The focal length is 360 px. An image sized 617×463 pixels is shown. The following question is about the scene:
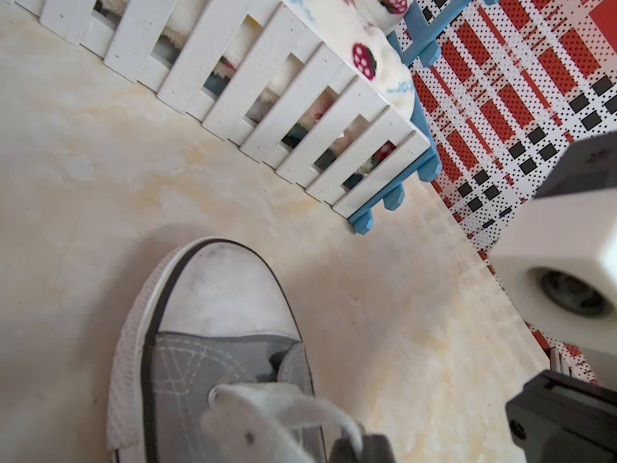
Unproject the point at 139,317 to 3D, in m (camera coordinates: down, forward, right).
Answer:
(0.032, 0.149, -0.064)

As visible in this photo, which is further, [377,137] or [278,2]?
[377,137]

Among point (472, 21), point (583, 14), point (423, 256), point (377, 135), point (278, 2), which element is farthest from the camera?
point (472, 21)

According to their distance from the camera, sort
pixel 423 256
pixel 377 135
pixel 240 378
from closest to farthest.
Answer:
1. pixel 240 378
2. pixel 377 135
3. pixel 423 256

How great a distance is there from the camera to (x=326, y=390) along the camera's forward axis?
8.59 inches

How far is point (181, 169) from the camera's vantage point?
0.792 ft

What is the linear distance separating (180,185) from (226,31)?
90mm

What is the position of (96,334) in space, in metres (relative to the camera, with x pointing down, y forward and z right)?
(0.040, 0.160, -0.086)

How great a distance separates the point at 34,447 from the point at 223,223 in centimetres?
13.7

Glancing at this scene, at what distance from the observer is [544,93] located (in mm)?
521

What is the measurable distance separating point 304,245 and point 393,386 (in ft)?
0.395

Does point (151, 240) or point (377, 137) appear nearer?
point (151, 240)

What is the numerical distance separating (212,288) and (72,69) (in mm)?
157

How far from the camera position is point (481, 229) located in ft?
2.011

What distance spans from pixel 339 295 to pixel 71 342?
6.66 inches

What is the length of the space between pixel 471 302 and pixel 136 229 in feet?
1.282

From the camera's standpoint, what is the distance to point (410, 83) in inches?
13.10

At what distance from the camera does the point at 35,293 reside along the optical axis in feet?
0.511

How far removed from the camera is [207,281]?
161mm

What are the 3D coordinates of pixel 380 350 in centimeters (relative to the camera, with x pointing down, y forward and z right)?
(8.7, 27.2, 5.7)

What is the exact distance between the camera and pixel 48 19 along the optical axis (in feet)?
0.755

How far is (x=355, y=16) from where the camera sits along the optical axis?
306 mm
